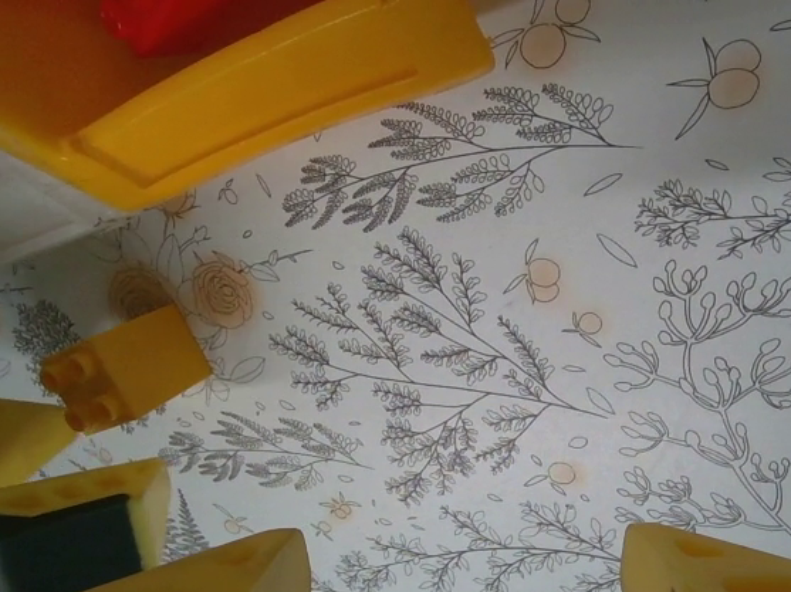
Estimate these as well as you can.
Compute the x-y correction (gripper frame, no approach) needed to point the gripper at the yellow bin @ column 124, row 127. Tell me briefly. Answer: Go 8.3 cm to the left and 6.2 cm up.
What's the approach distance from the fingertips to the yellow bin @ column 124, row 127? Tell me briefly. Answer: Around 7.6 cm forward.
